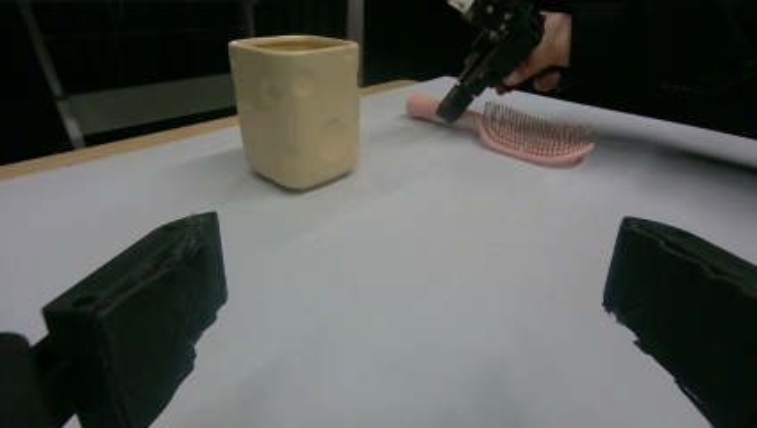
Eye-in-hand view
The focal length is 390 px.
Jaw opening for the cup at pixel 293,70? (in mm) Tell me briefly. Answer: Measured across, the cup at pixel 293,70 comes to 97 mm.
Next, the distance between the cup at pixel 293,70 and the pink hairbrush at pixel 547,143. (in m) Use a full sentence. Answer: The real-world distance between the cup at pixel 293,70 and the pink hairbrush at pixel 547,143 is approximately 0.279 m.
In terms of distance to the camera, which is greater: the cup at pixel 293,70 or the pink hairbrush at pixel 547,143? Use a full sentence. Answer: Between the cup at pixel 293,70 and the pink hairbrush at pixel 547,143, the object deeper in the scene is the pink hairbrush.
